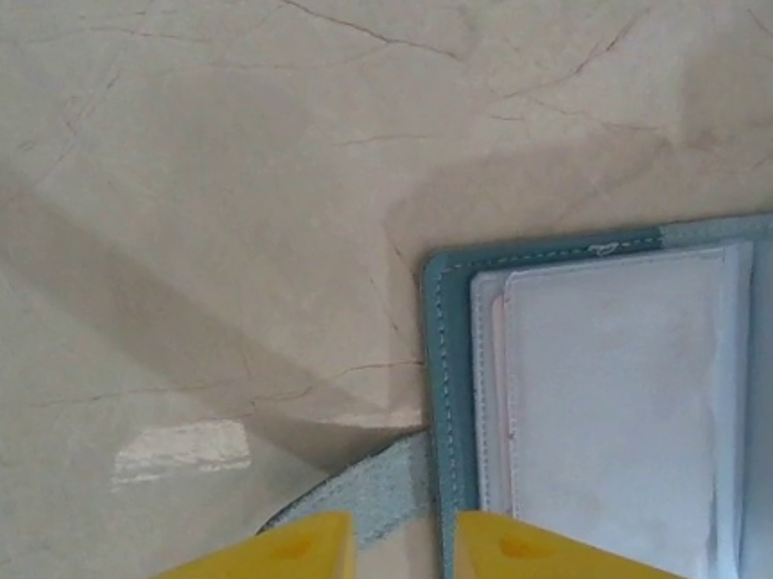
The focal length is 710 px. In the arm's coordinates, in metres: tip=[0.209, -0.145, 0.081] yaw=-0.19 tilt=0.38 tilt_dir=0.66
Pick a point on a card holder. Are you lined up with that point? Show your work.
Card holder: pixel (696, 407)
Where the gripper would land: (326, 391)
Error right in the picture ≈ 0.086 m
Error up in the picture ≈ -0.008 m
Picture right, in the arm's axes = (cos(yaw), sin(yaw)) = (cos(-0.19), sin(-0.19)) = (0.982, -0.189)
Picture up, in the arm's axes = (-sin(yaw), cos(yaw)) = (0.189, 0.982)
Move = error right × picture right + error up × picture up = 0.086 × (0.982, -0.189) + (-0.008) × (0.189, 0.982) = (0.083, -0.024) m
New position = tip + move = (0.209, -0.145) + (0.083, -0.024) = (0.292, -0.169) m
Distance to move = √(0.083² + (-0.024)²) = 0.086 m
Lined up (within 0.02 m)? 0.086 ≥ 0.02, so no
